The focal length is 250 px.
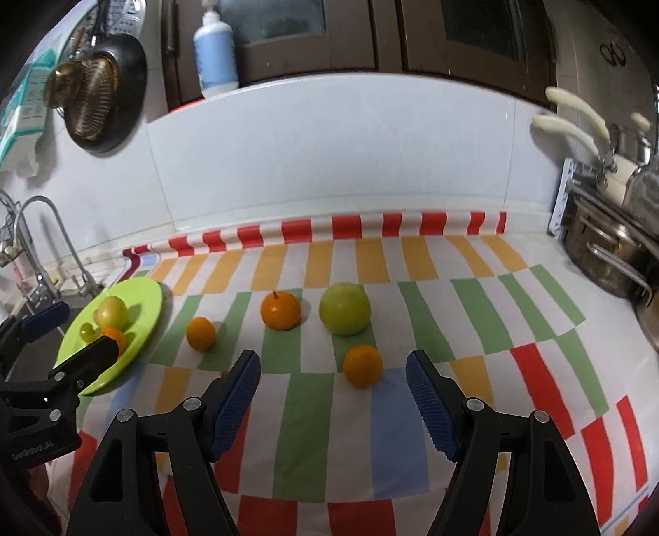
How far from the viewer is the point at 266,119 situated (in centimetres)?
28.7

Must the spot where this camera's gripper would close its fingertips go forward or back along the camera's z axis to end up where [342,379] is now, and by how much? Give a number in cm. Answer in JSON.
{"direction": "forward", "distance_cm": 7.4}

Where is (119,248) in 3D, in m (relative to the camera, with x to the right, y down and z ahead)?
(-0.444, -0.074, 0.385)

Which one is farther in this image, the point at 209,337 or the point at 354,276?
the point at 354,276

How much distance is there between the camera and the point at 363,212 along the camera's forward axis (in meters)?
0.364

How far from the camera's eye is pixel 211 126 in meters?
0.285

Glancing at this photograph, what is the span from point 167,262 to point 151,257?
5.0cm

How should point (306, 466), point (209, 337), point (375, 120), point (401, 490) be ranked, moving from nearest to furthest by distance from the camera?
point (401, 490) < point (306, 466) < point (209, 337) < point (375, 120)

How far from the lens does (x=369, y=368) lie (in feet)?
0.602

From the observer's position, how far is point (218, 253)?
38.8 centimetres

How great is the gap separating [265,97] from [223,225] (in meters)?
0.209

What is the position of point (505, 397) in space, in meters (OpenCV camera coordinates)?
(0.148, 0.097, 0.164)

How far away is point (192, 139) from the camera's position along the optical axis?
0.293 metres

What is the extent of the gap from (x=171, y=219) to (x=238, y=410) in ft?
1.374

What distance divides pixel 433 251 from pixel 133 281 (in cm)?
47.1

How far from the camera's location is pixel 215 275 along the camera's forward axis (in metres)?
0.339

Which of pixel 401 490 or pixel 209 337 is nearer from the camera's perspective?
pixel 401 490

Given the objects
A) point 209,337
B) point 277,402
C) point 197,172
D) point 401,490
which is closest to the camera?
point 401,490

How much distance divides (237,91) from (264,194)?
167 mm

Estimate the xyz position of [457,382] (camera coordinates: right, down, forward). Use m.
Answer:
(0.106, 0.083, 0.186)

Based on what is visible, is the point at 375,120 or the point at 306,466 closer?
the point at 306,466

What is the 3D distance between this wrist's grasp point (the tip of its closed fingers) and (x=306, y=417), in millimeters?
85

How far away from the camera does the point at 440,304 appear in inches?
10.24

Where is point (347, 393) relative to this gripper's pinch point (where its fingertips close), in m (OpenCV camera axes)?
(0.010, 0.052, 0.062)

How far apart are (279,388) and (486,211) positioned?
0.396 m

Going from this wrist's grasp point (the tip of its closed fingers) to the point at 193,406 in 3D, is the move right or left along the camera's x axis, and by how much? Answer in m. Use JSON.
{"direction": "left", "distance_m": 0.047}

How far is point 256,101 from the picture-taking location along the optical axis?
0.269 m
